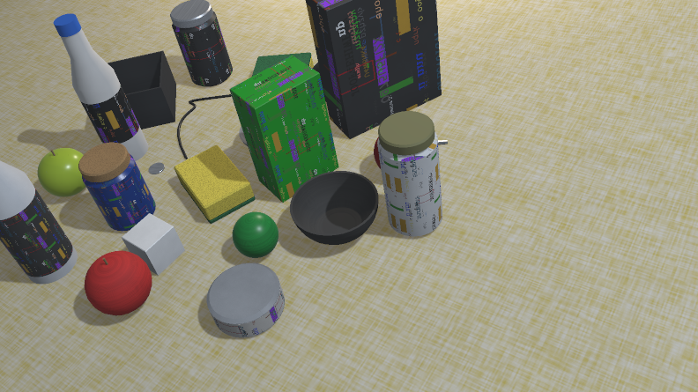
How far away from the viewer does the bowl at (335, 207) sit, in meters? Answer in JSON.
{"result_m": 0.865}
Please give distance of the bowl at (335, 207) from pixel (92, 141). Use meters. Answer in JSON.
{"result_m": 0.446}
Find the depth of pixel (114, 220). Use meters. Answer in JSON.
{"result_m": 0.875}
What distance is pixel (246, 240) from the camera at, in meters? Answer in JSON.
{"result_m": 0.792}
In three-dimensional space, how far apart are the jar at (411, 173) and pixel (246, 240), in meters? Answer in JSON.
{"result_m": 0.214}
